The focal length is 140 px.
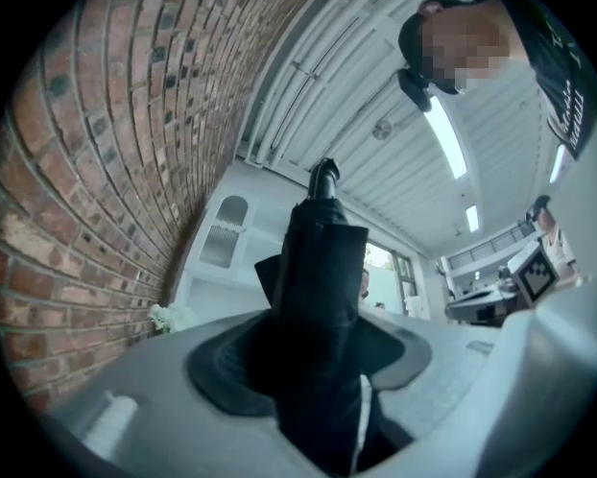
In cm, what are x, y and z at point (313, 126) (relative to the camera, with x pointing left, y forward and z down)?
(-15.0, 133.4, -123.5)

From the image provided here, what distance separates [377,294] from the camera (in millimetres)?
2289

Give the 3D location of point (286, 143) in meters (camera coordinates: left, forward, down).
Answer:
(0.119, 1.195, -0.886)

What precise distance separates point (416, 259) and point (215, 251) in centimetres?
442.6

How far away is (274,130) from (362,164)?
120.7 cm

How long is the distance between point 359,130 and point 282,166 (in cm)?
99.3

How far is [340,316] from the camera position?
7.9cm

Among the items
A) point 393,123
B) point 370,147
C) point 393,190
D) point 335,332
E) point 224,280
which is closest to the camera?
point 335,332

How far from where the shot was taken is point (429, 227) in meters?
2.587

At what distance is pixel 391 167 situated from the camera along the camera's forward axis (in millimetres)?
1621

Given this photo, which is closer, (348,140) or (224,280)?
(224,280)

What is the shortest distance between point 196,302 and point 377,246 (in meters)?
3.147

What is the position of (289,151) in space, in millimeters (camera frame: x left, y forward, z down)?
(122, 1637, -1096)

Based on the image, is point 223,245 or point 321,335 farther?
point 223,245

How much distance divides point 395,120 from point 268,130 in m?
1.336

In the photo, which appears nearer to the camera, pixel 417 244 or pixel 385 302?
pixel 385 302

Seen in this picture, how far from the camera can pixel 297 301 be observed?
0.084m

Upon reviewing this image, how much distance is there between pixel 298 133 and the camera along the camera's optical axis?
1.425 m

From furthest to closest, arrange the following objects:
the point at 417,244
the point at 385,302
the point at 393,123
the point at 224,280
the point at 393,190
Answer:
the point at 417,244
the point at 385,302
the point at 393,190
the point at 393,123
the point at 224,280

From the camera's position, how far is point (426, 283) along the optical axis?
111.03 inches

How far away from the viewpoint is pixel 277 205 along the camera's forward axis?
1.130 meters

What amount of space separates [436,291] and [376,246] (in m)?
1.994

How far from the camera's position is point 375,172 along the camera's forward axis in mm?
1732
